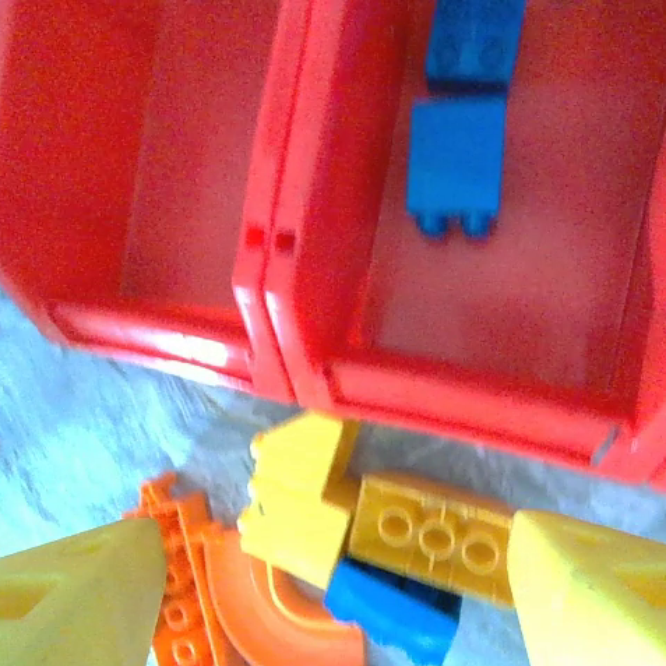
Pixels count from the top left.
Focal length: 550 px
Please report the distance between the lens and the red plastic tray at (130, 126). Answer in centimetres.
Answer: Roughly 24.8 centimetres.
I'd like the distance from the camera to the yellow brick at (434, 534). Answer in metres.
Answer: It's roughly 0.204 metres from the lens.
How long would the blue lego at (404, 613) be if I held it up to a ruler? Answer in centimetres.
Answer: I'd put the blue lego at (404, 613) at 4.8 centimetres.
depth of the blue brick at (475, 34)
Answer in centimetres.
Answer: About 19.4 centimetres.
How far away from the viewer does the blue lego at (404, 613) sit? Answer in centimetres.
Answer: 19.8 centimetres or so.
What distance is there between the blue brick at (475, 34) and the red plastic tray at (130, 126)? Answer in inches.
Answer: Estimated: 6.1 inches.
